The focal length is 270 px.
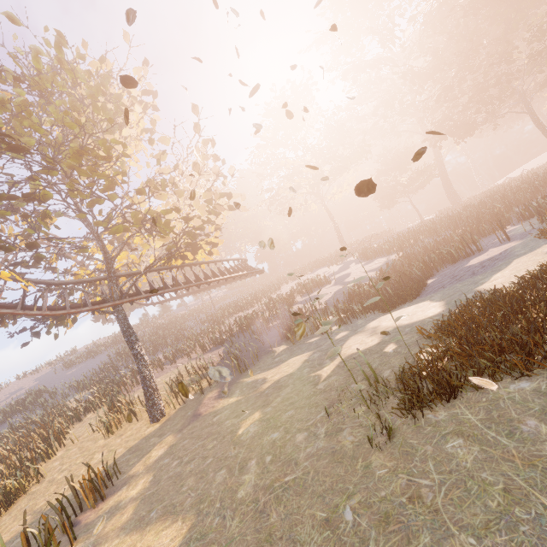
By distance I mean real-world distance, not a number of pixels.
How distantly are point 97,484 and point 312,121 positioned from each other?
46.7 meters

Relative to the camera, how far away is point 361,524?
11.1 ft

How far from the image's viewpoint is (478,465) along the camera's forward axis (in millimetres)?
3295

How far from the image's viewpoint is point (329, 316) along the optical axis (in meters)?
18.2

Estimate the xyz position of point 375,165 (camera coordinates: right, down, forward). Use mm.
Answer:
(23527, -24905, 63000)

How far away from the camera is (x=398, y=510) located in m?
3.31

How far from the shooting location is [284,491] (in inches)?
182

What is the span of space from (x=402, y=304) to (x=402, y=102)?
3604 cm

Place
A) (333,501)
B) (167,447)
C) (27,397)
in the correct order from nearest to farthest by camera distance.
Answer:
(333,501) < (167,447) < (27,397)

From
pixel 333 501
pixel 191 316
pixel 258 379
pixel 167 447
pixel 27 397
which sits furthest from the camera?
pixel 191 316

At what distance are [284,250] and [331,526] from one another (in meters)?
73.6

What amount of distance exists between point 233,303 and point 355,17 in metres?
46.7

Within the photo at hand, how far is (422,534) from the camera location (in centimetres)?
294

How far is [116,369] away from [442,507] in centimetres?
3383

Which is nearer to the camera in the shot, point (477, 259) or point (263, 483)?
point (263, 483)

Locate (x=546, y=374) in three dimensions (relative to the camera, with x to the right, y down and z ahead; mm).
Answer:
(3998, 1483, 4004)

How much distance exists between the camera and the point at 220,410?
36.9ft

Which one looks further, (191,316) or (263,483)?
(191,316)

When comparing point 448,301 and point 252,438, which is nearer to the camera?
point 252,438

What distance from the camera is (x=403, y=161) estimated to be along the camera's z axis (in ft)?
138

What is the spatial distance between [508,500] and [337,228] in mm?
42426

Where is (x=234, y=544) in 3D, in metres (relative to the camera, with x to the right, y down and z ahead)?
(-0.58, 4.05, 4.10)

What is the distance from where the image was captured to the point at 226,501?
516 centimetres
